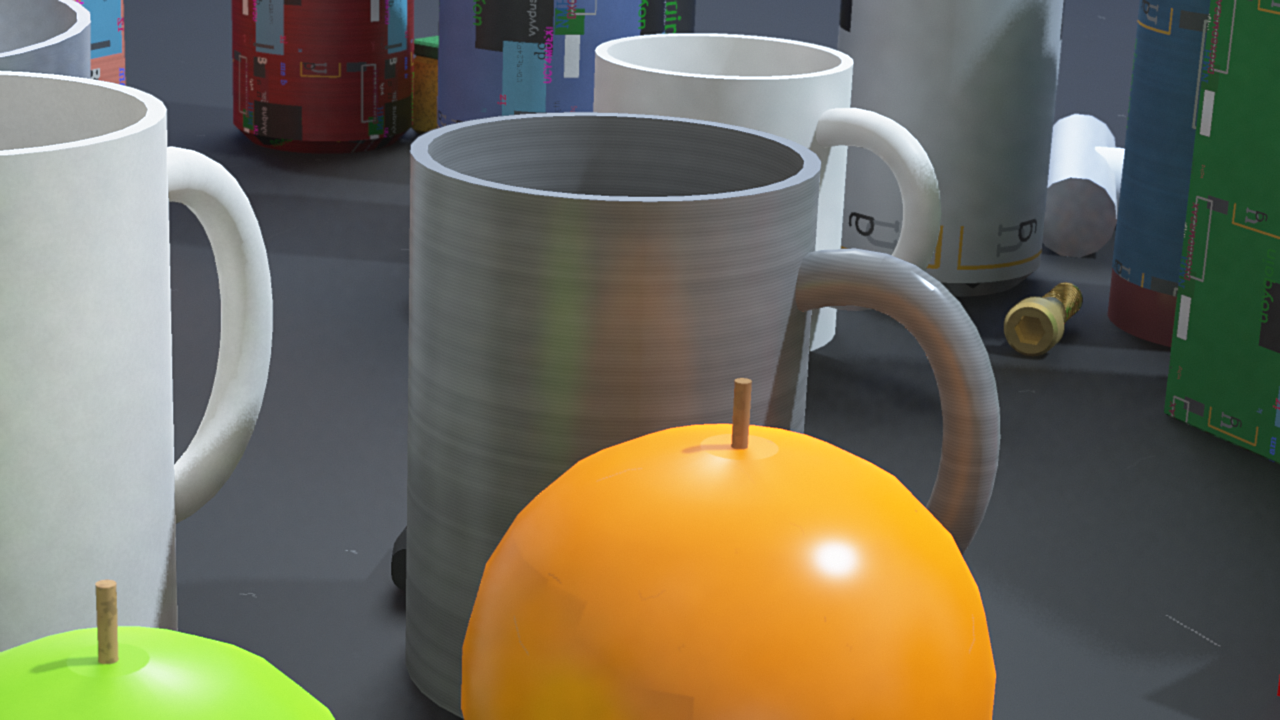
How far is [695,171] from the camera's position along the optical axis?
443 mm

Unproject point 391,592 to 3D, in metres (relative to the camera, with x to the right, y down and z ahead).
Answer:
(-0.050, 0.047, 0.467)

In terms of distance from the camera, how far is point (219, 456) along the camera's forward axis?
44.5cm

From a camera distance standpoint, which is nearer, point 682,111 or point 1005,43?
point 682,111

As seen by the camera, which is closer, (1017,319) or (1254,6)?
(1254,6)

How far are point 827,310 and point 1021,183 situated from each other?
0.09m

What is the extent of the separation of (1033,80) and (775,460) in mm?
375

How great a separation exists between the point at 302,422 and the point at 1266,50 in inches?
9.84

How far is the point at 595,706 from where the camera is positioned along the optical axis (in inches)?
12.36

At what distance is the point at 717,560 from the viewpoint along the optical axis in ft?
1.03

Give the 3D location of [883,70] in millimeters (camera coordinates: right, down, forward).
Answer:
(72, -86, 681)

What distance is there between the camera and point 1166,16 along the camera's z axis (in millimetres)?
640

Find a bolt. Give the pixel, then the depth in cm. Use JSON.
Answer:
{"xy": [1042, 319], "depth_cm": 63.8}

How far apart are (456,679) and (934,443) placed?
192mm

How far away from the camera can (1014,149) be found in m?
0.69

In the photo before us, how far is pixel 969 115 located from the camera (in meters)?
0.68

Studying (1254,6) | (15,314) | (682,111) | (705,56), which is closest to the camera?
(15,314)

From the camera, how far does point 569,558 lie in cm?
32.4
